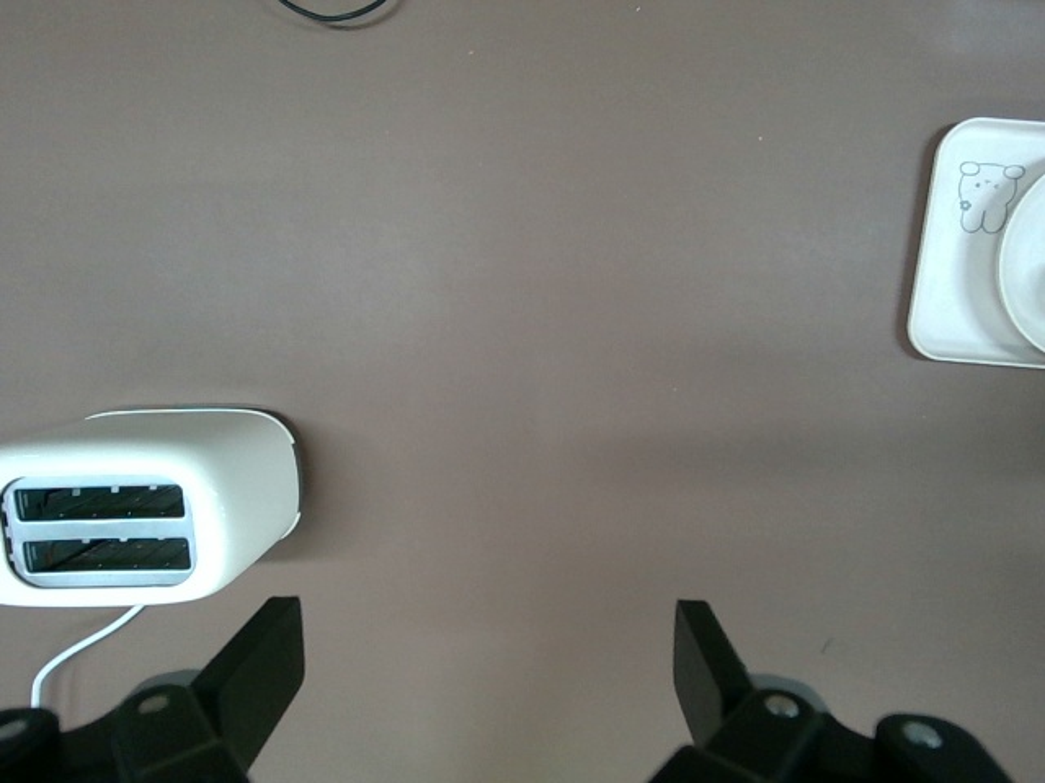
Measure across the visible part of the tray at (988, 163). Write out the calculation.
Physical size ≈ 22.5 cm
Opposite edges: (976, 118), (976, 362)
Apparent size = 362 - 118 = 244 px
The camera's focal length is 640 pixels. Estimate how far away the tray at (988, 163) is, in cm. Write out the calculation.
Distance = focal length * physical size / apparent size = 640 * 22.5 / 244 = 59.0 cm
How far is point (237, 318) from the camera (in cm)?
60.6
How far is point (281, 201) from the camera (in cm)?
58.9
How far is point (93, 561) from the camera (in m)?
0.50
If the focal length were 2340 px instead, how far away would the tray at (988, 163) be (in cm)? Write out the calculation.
Distance = focal length * physical size / apparent size = 2340 * 22.5 / 244 = 215.8 cm
